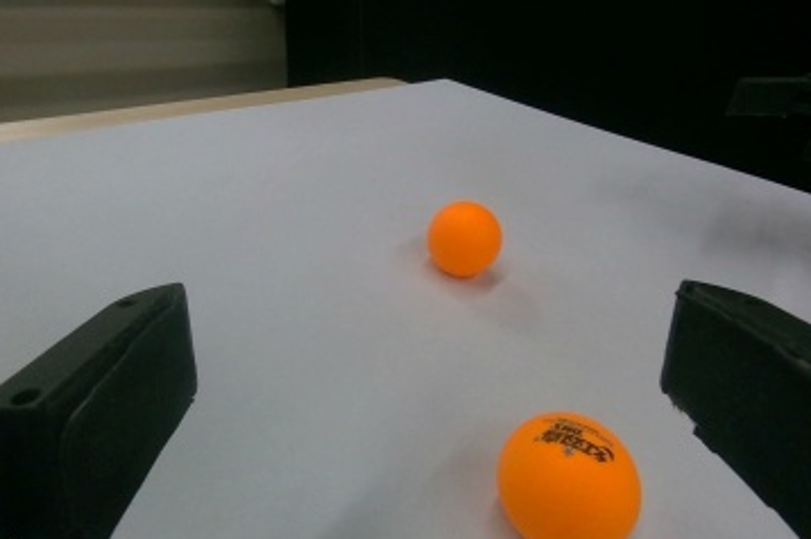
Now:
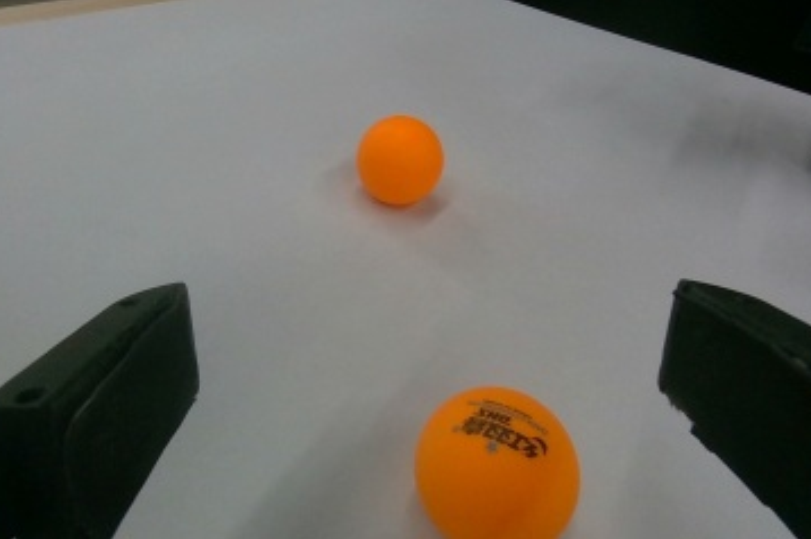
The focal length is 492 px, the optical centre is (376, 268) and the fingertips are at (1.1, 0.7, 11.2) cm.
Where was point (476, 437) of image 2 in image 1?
[554, 444]
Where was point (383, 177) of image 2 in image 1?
[451, 250]
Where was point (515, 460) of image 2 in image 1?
[588, 464]
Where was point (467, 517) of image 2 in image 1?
[548, 512]
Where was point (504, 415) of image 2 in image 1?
[576, 428]
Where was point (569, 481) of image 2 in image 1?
[633, 487]
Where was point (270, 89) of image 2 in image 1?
[347, 178]
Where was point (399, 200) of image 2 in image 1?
[463, 271]
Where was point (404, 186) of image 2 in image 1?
[469, 258]
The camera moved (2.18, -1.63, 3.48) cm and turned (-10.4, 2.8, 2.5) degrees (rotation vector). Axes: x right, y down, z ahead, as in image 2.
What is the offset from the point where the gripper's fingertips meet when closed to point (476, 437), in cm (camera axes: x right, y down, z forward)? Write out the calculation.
In image 1: (554, 444)
Lens distortion: small
Without the rotation = (554, 444) rotated by (10.4, -2.8, -2.5) degrees = (525, 340)
Parallax in y = 340 - 437 = -97 px
Pixels from centre = 340 - 268 = 72 px
Depth = (focal length * move down - pixels from centre * move ahead) / parallax = (492 * (-1.63) - 72 * 3.48) / (-97) = (-801.96 - 250.56) / (-97) = -1052.52 / (-97) = 10.9 cm
Right of the camera = (x - centre x) * depth / focal length = (476 - 376) * 10.9 / 492 = 2.2 cm
Down from the camera = (y - centre y) * depth / focal length = (437 - 268) * 10.9 / 492 = 3.7 cm
From the fingertips = (right, down, depth) - fingertips = (2.2, 3.7, 10.9) - (1.1, 0.7, 11.2) = (1.1, 3.0, -0.3) cm
Is that point where the fingertips would close? no
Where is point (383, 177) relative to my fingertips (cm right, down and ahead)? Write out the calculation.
In image 1: (451, 250)
Lens distortion: small
Without the rotation = (451, 250) rotated by (10.4, -2.8, -2.5) degrees = (425, 157)
Parallax in x = 425 - 383 = 42 px
Pixels from centre = 425 - 376 = 49 px
Depth = (focal length * move right - pixels from centre * move ahead) / parallax = (492 * 2.18 - 49 * 3.48) / 42 = (1072.56 - 170.52) / 42 = 902.04 / 42 = 21.5 cm
Right of the camera = (x - centre x) * depth / focal length = (383 - 376) * 21.5 / 492 = 0.3 cm
Down from the camera = (y - centre y) * depth / focal length = (177 - 268) * 21.5 / 492 = -4.0 cm
From the fingertips = (right, down, depth) - fingertips = (0.3, -4.0, 21.5) - (1.1, 0.7, 11.2) = (-0.8, -4.7, 10.3) cm
Is that point where the fingertips would close? no
